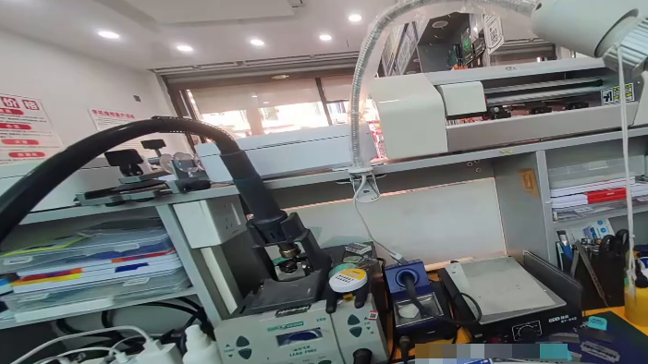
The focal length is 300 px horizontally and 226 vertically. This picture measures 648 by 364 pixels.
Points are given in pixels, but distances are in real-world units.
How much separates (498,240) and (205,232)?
1.782 ft

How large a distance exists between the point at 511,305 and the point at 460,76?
44.3 centimetres

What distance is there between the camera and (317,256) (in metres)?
0.455

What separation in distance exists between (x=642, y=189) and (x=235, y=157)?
60.5 cm

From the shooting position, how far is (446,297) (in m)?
0.450

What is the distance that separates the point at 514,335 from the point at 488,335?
1.49 inches

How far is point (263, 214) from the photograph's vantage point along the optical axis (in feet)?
1.403

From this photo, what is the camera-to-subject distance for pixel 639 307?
0.289m

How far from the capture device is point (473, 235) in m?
0.589

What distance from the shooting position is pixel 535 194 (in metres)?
0.398

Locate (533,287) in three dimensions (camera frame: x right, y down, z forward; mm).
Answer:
(315, 218, 382)

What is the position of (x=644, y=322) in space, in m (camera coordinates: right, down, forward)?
(0.425, 0.258, 0.288)

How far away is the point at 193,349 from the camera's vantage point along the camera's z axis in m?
0.439

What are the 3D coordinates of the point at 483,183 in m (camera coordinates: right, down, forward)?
(0.330, 0.003, 0.557)

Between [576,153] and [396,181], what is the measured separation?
34.5cm

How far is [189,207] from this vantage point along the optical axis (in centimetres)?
47.1

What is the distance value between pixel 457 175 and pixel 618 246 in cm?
32.1

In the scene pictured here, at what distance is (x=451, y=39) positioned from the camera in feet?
5.570
